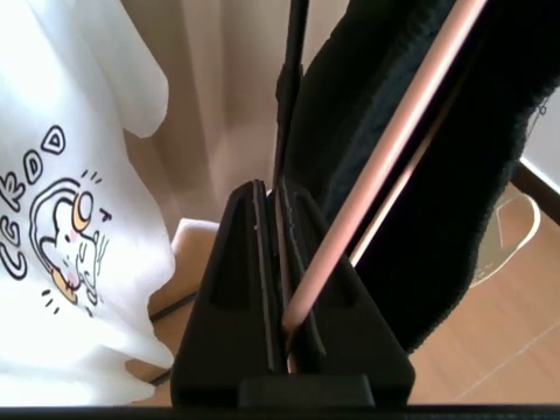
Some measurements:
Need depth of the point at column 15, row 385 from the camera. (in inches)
13.9in
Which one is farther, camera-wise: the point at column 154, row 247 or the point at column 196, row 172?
the point at column 196, row 172
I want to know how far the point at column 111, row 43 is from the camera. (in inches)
16.9in
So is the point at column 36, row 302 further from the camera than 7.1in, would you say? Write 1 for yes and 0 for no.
1
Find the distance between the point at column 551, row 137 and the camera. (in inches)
47.6in
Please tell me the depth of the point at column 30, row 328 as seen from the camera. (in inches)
14.2in
